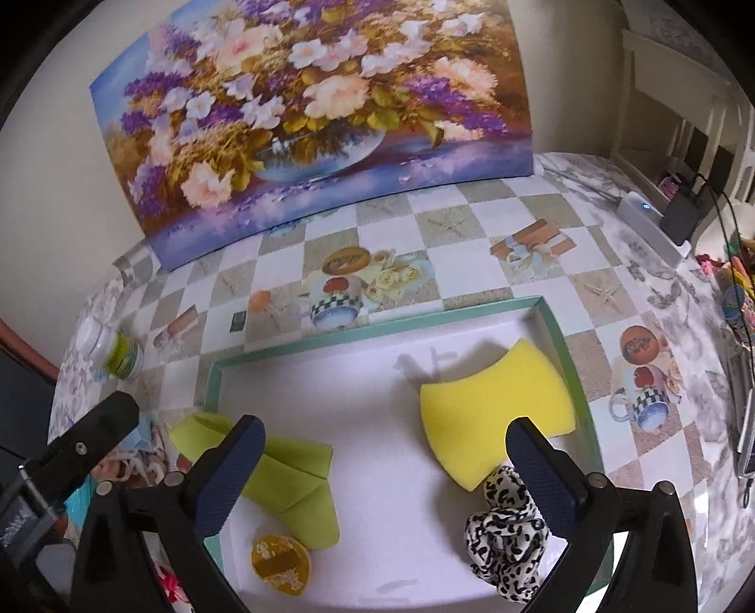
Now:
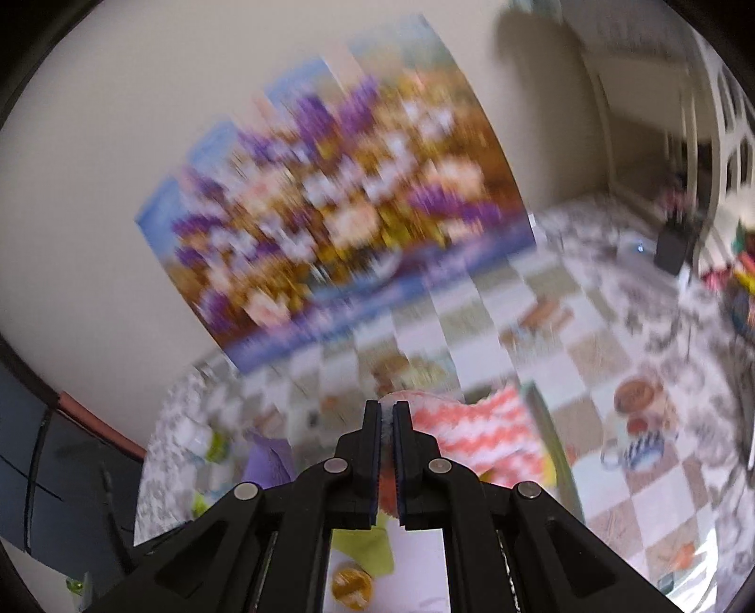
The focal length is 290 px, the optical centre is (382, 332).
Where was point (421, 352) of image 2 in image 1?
[389, 251]
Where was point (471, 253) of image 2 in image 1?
[462, 159]
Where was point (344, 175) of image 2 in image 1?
[343, 46]
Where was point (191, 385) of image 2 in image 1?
[110, 290]
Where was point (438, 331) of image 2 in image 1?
[413, 230]
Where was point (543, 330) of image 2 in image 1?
[541, 251]
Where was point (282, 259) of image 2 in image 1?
[239, 123]
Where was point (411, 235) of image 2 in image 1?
[400, 119]
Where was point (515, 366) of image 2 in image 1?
[509, 280]
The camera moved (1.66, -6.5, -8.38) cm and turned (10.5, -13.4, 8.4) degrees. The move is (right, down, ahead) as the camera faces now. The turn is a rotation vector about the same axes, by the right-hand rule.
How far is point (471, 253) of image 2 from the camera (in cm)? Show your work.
In image 1: (462, 159)
Lens distortion: too large to triangulate
Depth ≈ 40.5 cm
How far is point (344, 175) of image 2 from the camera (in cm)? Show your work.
In image 1: (343, 46)
Lens distortion: too large to triangulate
Depth ≈ 35.1 cm
